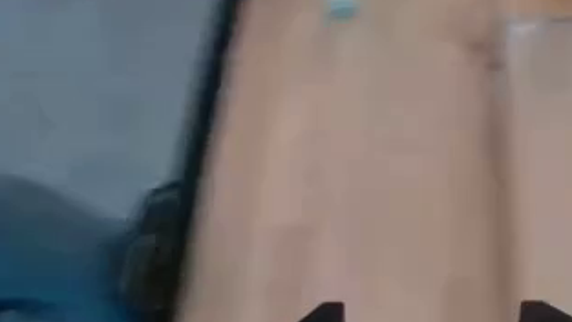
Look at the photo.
(1) How much greater is the camera distance to point 165,63 than to point 487,310?
[1] 54 inches [2] 250 inches [3] 149 inches [4] 89 inches
Solution: 1
(2) How far does the camera sit from point 167,138?
[1] 63 inches [2] 101 inches
Solution: 1
(3) Order point 304,66 and point 101,180 by distance to the camera: which is closest?
[1] point 101,180 [2] point 304,66
Solution: 2
(4) whats closer to the camera point 549,271 or point 399,46
[1] point 399,46 [2] point 549,271
Solution: 2
